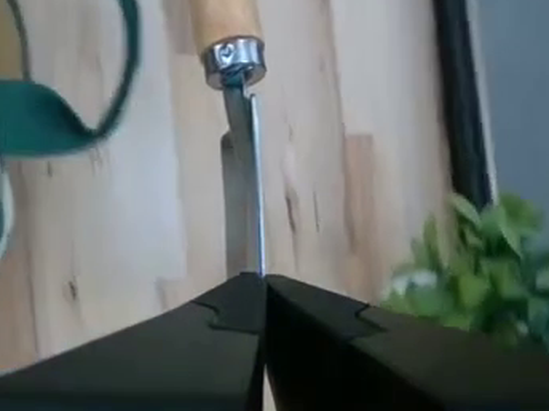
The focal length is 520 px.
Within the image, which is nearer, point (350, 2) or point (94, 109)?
point (94, 109)

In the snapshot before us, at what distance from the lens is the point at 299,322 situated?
0.260 ft

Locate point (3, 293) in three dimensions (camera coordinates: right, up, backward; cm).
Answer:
(-16.1, -5.3, -29.1)

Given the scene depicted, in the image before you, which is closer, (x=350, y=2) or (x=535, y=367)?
(x=535, y=367)

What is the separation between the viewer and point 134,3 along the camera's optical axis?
0.336 metres

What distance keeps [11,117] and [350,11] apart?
31.0 centimetres

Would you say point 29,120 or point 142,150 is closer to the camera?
point 29,120

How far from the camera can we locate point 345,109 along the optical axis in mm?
401

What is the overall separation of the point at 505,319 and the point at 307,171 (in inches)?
6.35

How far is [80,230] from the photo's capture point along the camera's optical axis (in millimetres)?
313

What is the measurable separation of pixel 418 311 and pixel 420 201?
0.157 meters

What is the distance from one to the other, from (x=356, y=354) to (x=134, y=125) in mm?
297

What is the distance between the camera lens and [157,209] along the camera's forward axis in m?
0.335

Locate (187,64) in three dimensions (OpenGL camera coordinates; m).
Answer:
(-0.060, 0.096, -0.351)

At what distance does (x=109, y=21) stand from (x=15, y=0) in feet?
0.191

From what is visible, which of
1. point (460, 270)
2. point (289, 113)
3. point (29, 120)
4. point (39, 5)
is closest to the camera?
point (29, 120)

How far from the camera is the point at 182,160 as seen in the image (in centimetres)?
34.4

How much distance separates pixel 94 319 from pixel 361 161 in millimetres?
224

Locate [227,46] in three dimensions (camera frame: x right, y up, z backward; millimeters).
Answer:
(-11, 37, -122)

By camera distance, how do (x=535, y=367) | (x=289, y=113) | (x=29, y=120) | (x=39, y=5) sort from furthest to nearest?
(x=289, y=113)
(x=39, y=5)
(x=29, y=120)
(x=535, y=367)

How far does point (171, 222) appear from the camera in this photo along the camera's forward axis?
0.338 meters

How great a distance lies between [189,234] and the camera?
342 mm

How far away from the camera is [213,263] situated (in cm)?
34.8
